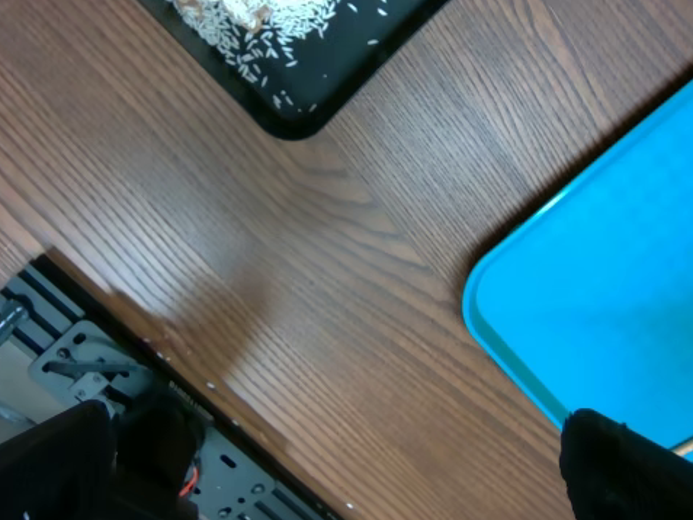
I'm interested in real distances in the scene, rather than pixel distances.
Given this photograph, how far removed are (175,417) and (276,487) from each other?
11.9cm

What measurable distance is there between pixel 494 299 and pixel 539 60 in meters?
0.168

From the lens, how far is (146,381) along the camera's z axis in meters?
0.341

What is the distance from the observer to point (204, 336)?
364mm

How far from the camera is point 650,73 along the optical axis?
1.020 ft

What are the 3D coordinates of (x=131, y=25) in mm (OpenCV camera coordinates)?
(-135, -147, 291)

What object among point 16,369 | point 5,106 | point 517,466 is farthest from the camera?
point 517,466

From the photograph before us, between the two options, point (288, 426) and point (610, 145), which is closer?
point (610, 145)

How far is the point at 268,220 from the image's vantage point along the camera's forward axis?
33.6 centimetres

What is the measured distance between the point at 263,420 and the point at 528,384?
0.713ft

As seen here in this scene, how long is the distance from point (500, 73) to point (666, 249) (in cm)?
18.2

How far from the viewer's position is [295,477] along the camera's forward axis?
41.2 centimetres

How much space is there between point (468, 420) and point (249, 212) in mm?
249

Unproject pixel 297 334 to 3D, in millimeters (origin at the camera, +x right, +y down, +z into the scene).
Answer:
(-39, 58, 366)

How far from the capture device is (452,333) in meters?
0.370

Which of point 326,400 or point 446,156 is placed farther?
point 326,400

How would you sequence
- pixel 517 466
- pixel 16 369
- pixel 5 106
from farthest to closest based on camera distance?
pixel 517 466
pixel 16 369
pixel 5 106

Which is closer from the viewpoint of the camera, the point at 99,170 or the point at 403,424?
the point at 99,170

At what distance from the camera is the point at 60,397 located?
0.344m

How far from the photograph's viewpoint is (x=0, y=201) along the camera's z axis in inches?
12.77

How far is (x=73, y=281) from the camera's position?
13.58 inches

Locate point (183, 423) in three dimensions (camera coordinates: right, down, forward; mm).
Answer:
(-119, 119, 341)

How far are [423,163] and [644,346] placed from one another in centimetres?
23.4
